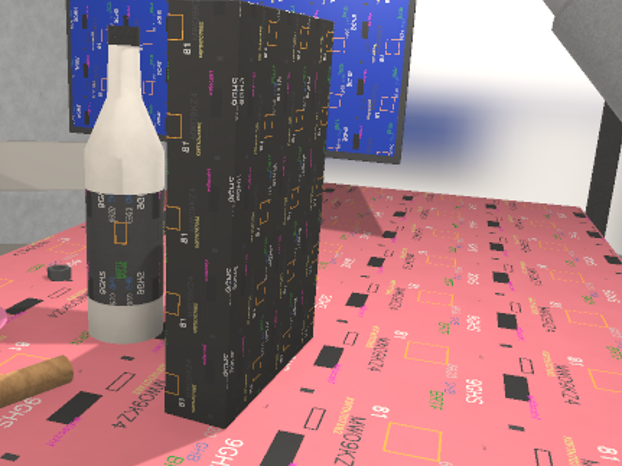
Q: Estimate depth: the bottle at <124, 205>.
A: 61.9 cm.
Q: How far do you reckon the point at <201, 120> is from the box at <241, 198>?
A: 6.2 cm.
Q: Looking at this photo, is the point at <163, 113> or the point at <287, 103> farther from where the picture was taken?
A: The point at <163, 113>.
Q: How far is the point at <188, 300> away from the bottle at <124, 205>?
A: 16.3 cm.
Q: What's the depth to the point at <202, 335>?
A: 50.4 cm.
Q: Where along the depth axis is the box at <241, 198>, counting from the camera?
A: 48.4 cm.
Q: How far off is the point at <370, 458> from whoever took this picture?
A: 49.5 cm.
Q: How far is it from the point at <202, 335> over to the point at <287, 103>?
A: 19.6 cm.
